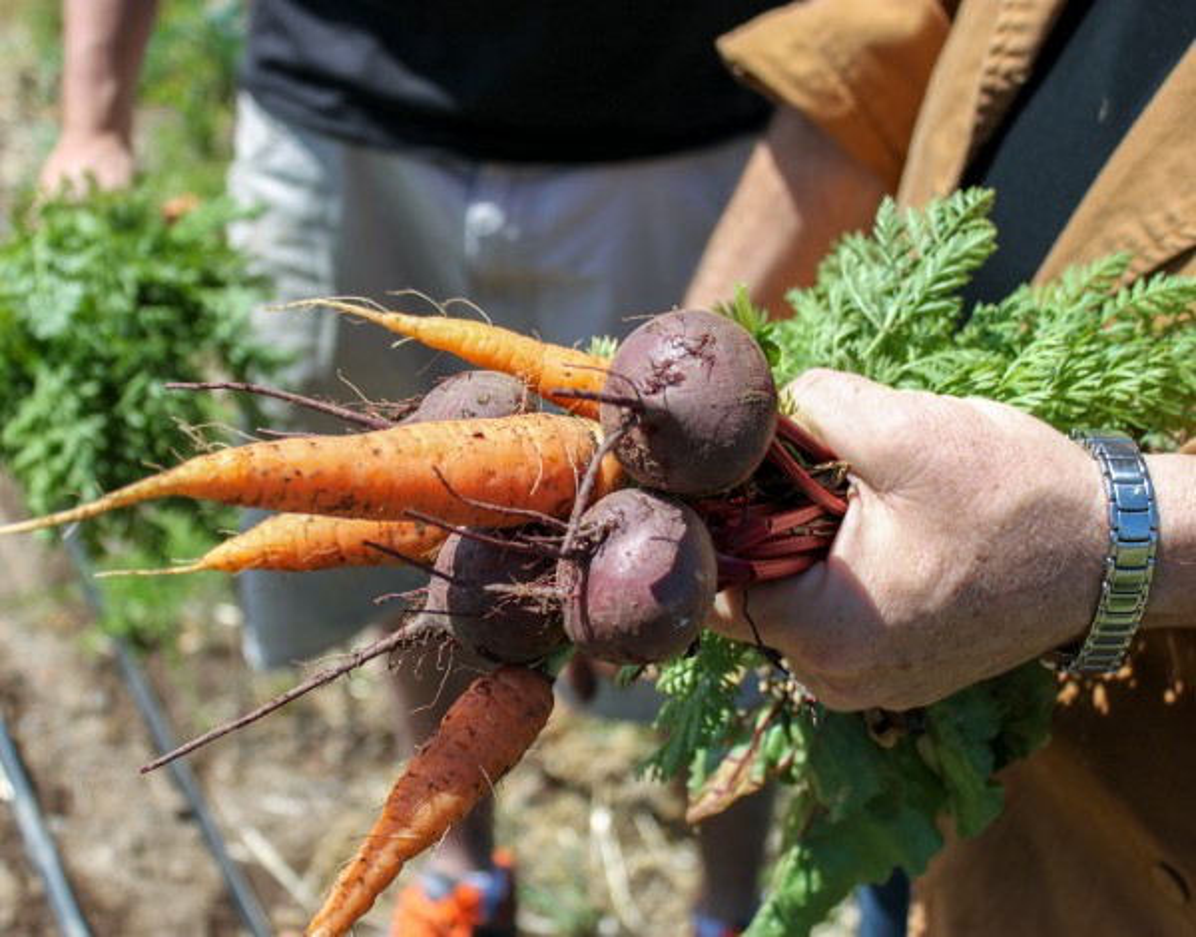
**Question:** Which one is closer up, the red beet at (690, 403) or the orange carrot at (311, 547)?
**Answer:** The red beet, by the look of it.

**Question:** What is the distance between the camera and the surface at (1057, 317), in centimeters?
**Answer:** Depth: 64.7 cm.

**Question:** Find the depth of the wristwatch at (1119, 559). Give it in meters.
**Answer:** 0.584 m or so.

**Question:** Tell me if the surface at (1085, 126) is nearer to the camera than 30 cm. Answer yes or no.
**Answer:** No.

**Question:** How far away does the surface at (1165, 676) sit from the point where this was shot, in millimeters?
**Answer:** I'd say 637 mm.

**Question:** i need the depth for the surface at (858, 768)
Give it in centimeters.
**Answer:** That's 67.1 cm.

